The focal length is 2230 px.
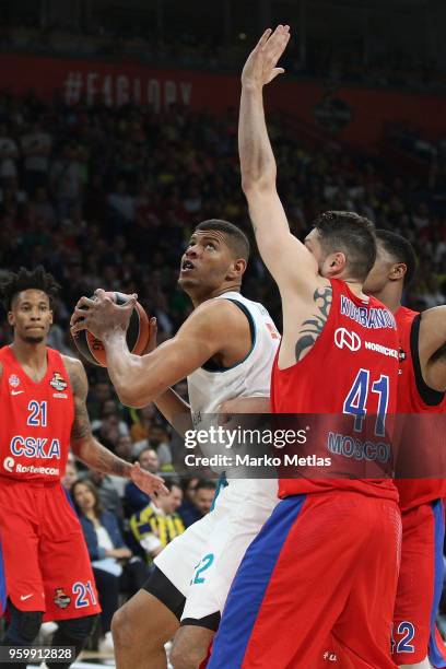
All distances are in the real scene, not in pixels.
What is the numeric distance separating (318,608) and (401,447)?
2.02 m

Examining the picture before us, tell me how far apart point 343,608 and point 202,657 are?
0.96 meters

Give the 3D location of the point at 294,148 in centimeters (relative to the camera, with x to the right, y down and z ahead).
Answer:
(133, -347, 4153)

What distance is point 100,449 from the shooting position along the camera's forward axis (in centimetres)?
1258

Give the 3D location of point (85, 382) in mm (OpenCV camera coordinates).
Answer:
(-812, 281, 13206)

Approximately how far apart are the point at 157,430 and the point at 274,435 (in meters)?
14.2

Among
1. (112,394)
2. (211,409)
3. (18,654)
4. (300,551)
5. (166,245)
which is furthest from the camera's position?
(166,245)

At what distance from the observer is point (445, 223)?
133ft

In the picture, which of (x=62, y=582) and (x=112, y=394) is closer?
(x=62, y=582)

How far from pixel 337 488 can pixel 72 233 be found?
2306 centimetres

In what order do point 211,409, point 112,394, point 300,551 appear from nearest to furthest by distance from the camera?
1. point 300,551
2. point 211,409
3. point 112,394

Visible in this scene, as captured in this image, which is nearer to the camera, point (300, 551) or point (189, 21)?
point (300, 551)

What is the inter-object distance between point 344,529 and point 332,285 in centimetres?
88

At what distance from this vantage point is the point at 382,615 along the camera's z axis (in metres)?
7.30

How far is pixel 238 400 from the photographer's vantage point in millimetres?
8267

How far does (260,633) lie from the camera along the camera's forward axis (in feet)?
23.2

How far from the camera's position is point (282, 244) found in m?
7.42

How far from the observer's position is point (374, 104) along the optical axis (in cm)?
4641

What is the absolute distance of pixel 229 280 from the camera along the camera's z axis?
9.25 m

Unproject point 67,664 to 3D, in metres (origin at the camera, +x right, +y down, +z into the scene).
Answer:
(-0.83, 1.76, 11.89)

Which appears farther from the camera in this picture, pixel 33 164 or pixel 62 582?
pixel 33 164

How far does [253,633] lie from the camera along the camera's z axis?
7089 mm

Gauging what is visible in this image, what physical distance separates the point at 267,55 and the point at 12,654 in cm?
444
